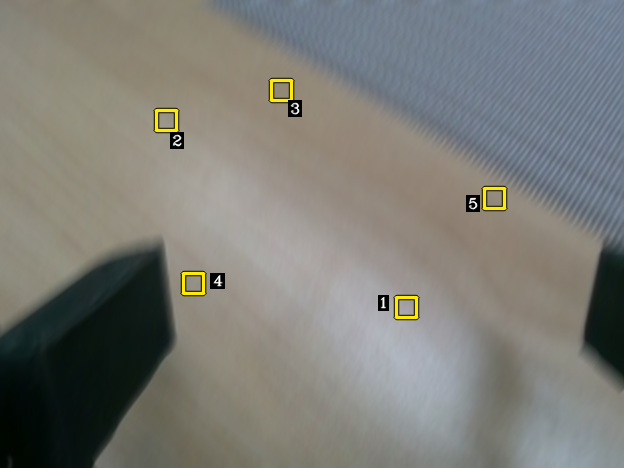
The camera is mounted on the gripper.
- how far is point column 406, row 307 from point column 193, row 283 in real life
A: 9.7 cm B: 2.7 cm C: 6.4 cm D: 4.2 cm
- C
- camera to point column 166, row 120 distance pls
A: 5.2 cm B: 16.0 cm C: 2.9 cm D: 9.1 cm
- B
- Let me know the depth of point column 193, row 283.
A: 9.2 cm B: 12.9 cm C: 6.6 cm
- B
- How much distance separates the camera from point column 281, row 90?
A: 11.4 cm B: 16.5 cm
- B
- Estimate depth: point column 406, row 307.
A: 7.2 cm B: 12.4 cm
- B
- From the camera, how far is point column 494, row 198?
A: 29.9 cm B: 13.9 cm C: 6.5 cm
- B
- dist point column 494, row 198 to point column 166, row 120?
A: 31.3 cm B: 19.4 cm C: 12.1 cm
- C
